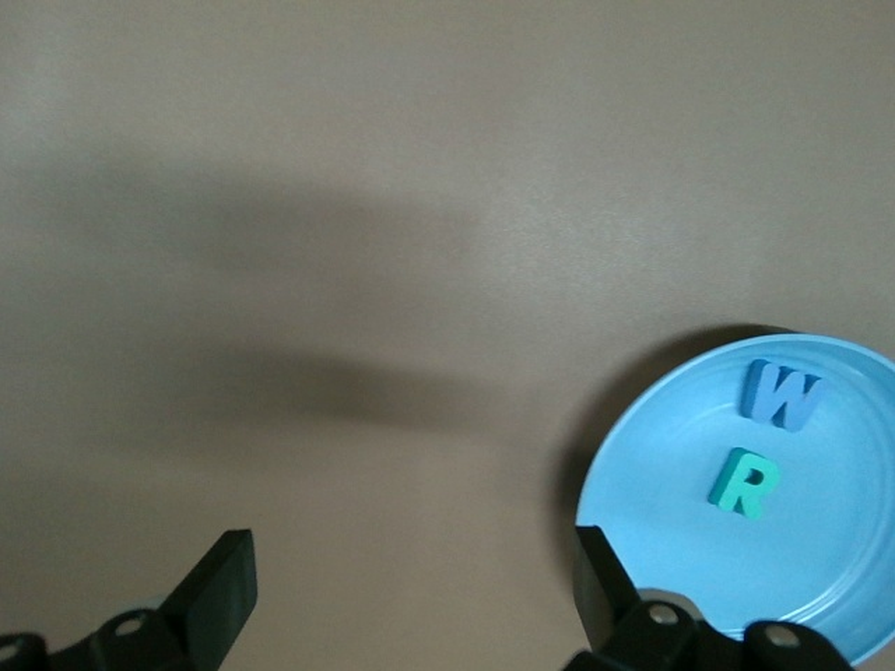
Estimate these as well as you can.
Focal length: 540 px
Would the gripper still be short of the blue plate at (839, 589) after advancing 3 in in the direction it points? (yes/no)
yes
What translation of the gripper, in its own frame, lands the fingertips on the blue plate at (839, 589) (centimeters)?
right: 22.5, down: 9.3 and forward: 11.8
